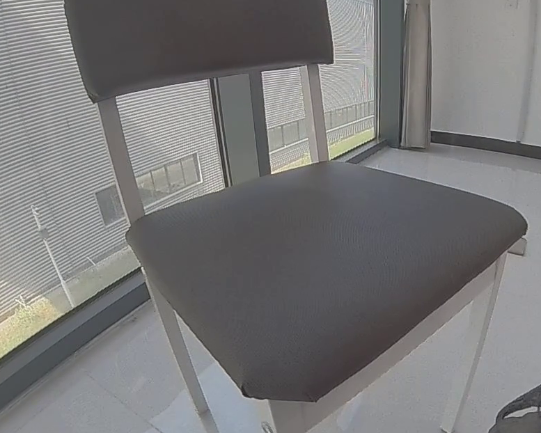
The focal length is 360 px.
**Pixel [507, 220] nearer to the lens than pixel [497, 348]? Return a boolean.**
True

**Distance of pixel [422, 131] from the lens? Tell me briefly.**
Roughly 2.282 m from the viewpoint.

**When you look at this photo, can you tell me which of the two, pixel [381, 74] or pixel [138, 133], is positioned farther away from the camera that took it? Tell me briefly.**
Pixel [381, 74], I'd say.

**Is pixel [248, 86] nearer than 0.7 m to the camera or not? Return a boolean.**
False

